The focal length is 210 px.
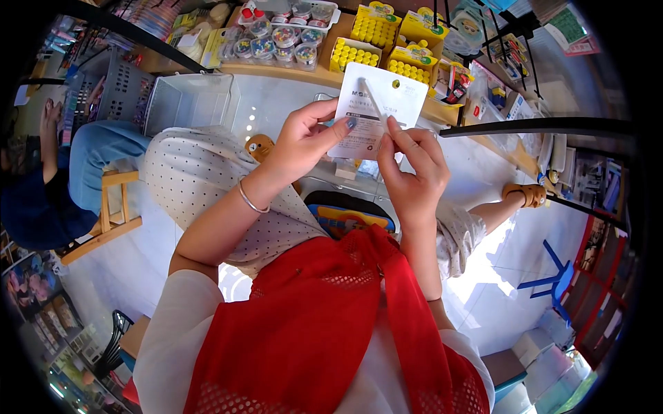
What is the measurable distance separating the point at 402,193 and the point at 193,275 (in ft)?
0.988

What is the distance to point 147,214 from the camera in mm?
814

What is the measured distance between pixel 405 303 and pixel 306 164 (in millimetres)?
192

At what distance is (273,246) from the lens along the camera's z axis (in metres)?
0.378

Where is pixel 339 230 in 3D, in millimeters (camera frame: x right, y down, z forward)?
(50, 58, 524)

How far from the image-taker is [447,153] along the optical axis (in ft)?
2.271

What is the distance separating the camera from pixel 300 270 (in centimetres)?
33.0

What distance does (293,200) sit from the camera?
1.512 ft

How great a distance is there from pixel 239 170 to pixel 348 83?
249mm

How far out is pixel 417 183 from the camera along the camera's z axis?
192 millimetres

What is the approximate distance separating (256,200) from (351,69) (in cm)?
19.0

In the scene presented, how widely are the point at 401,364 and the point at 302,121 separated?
27.1 centimetres

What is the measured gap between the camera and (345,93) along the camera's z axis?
0.672ft

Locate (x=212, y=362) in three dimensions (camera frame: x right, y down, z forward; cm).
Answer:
(-9.6, 14.1, 13.6)

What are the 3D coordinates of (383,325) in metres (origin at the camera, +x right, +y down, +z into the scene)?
(0.074, 0.137, 0.211)

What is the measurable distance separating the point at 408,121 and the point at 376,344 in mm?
263

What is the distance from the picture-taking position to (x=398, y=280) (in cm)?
22.4

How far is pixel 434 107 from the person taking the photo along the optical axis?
0.568 meters
